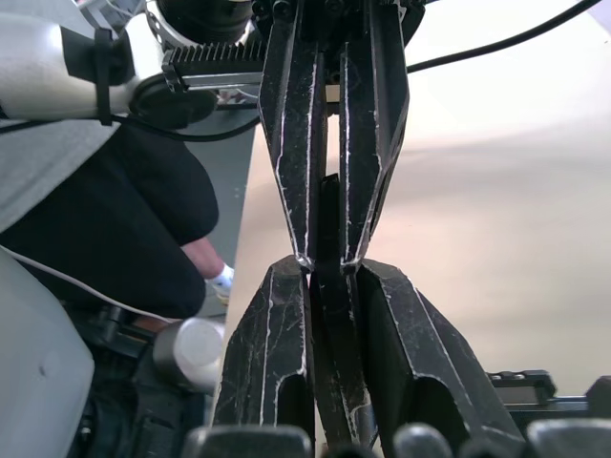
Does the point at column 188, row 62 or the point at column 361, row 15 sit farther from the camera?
the point at column 188, row 62

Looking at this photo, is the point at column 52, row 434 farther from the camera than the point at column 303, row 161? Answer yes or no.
yes

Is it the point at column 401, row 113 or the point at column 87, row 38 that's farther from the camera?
the point at column 87, row 38

